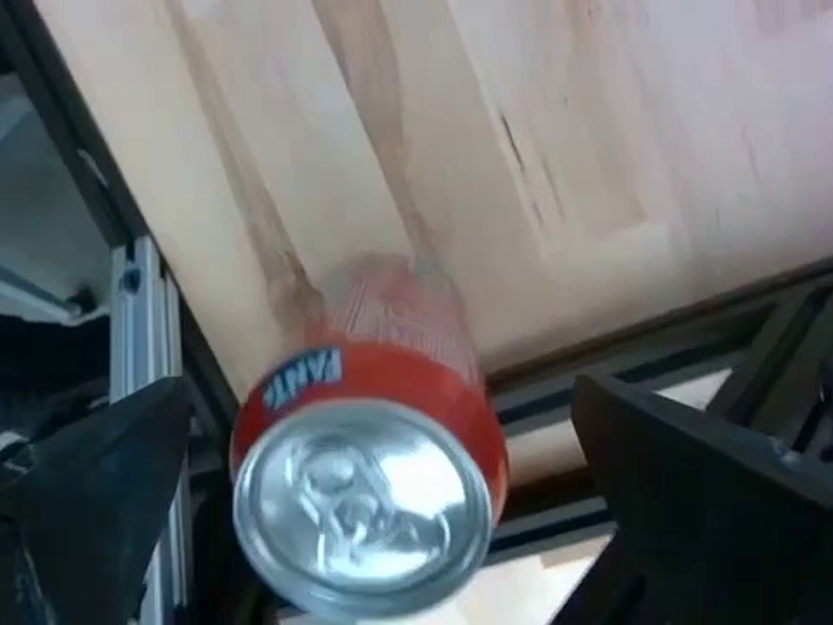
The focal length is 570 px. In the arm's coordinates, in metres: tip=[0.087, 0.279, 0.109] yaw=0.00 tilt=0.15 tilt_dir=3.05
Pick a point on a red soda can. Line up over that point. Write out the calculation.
Red soda can: at (370, 452)
Where the gripper would land: (402, 384)
Offset right in the image ~ -0.005 m
Offset up in the image ~ -0.013 m
Image right, in the arm's axes = (cos(yaw), sin(yaw)) = (cos(0.00), sin(0.00)) = (1.000, 0.000)
Image up, in the arm's axes = (-sin(yaw), cos(yaw)) = (0.000, 1.000)
Move = offset right * image right + offset up * image up = -0.005 * (1.000, 0.000) + (-0.013) * (0.000, 1.000) = (-0.005, -0.013) m
Goal = tip + move = (0.087, 0.279) + (-0.005, -0.013) = (0.082, 0.266) m
Distance to move = sqrt((-0.005)**2 + (-0.013)**2) = 0.014 m
Lined up already (within 0.02 m)? 0.014 < 0.02, so yes
